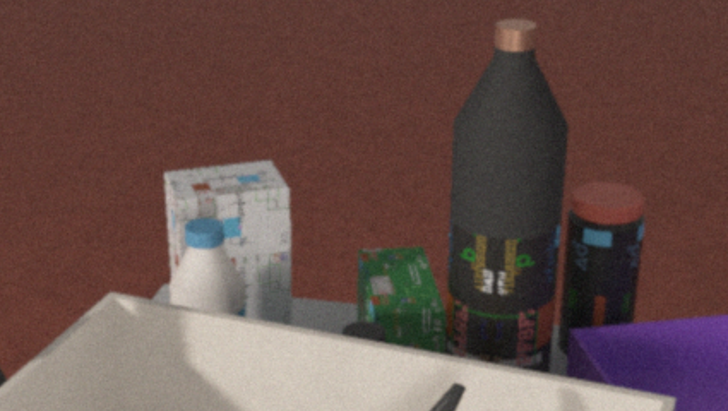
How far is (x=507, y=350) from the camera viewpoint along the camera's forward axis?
104.2 cm

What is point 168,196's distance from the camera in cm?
109.5

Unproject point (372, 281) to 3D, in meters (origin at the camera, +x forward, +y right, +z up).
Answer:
(1.112, 0.007, -0.065)

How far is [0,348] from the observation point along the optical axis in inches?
101.74

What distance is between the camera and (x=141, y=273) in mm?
2895

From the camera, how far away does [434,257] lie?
2.973 metres

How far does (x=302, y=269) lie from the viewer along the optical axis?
2.915 meters

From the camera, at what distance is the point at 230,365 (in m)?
0.867

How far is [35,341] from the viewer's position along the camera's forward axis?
2.610m

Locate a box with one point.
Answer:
(401, 297)

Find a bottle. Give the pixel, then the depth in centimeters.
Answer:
(506,209), 99.3 centimeters
